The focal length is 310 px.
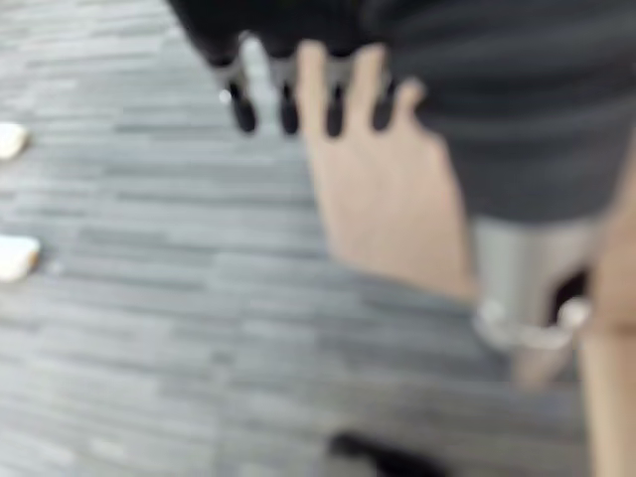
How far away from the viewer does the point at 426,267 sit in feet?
1.49

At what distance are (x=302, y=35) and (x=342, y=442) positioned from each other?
54.9cm

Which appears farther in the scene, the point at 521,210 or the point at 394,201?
the point at 394,201

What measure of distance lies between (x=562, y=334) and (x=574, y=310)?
0.02 m

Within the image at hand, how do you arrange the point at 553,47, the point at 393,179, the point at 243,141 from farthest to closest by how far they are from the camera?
the point at 243,141
the point at 393,179
the point at 553,47

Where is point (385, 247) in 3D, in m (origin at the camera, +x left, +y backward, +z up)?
(-0.083, -0.428, 0.012)

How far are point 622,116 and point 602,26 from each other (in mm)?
31

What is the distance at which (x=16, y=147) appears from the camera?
86.0 cm

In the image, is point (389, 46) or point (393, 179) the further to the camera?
point (393, 179)

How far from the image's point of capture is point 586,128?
0.281 ft

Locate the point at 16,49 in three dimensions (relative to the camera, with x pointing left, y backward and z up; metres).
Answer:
(1.033, -1.019, 0.695)

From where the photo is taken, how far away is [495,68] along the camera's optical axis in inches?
3.16

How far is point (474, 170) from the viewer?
0.11 metres

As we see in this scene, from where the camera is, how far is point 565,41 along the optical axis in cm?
7.0

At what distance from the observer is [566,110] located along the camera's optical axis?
0.272ft

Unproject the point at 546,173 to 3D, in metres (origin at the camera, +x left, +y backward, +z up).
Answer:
(-0.070, -0.099, 0.026)

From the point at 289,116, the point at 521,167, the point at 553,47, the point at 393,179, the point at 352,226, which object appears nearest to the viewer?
the point at 553,47

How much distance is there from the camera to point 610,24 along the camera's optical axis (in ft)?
0.21

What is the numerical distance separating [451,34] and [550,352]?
0.18m

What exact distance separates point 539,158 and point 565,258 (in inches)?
2.19

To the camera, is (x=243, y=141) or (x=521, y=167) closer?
(x=521, y=167)

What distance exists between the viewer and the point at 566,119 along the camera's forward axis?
0.278 feet

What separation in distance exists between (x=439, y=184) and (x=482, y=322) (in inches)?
5.01
